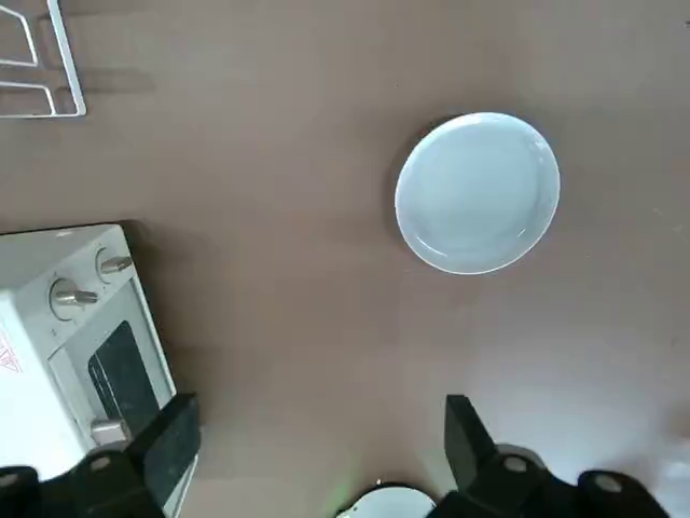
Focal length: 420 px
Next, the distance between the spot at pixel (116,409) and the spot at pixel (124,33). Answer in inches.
15.0in or so.
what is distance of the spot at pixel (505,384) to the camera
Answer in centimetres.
About 59.6cm from the camera.
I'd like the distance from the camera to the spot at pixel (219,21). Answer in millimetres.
The depth is 416mm.
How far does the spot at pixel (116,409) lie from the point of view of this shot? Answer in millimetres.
425mm, roughly.
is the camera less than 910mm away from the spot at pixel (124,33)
Yes
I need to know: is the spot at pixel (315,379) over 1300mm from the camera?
No
